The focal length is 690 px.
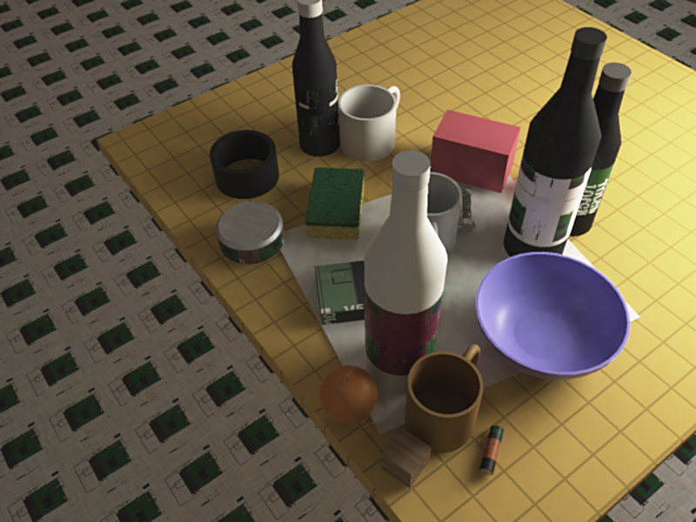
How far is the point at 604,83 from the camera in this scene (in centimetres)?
74.0

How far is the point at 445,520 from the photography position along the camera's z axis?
0.67 meters

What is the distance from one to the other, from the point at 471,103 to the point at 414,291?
0.56 metres

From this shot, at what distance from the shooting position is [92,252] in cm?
200.3

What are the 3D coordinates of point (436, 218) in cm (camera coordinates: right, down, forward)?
(10.4, -5.0, 81.3)

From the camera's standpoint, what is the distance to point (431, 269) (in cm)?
60.8

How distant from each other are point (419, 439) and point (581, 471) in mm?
168

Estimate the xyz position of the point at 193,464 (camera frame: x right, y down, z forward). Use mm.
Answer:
(-353, 464, 1578)

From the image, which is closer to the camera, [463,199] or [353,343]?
[353,343]

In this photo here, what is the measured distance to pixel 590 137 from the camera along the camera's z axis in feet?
2.35

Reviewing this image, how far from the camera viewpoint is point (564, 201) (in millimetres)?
773

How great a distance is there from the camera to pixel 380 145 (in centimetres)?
98.4

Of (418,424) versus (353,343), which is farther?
(353,343)

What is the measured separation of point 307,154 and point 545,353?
45.2 cm

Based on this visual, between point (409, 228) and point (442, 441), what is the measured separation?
0.777 feet

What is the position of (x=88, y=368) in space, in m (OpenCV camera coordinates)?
(-0.658, 0.272, 1.749)

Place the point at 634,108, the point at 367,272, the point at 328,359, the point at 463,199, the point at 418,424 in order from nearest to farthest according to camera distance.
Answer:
the point at 367,272, the point at 418,424, the point at 328,359, the point at 463,199, the point at 634,108

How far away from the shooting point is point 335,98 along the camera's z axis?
952mm

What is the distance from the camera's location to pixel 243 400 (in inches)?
66.14

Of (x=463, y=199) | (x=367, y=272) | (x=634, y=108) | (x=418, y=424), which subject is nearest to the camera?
(x=367, y=272)

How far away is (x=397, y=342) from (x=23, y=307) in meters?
1.52

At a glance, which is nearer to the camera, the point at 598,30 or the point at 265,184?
the point at 598,30

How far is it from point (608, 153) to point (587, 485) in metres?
0.37
